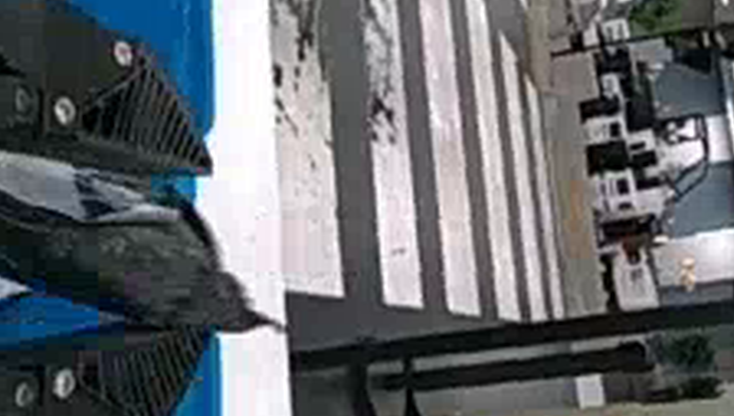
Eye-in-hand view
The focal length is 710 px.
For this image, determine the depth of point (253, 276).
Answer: Approximately 45.0 cm.
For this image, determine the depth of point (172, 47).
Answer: Approximately 30.9 cm.
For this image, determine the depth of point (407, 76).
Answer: Approximately 308.9 cm.
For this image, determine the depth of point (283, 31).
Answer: Approximately 218.5 cm.
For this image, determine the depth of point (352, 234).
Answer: Approximately 239.8 cm.
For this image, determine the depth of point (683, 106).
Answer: Approximately 934.4 cm.
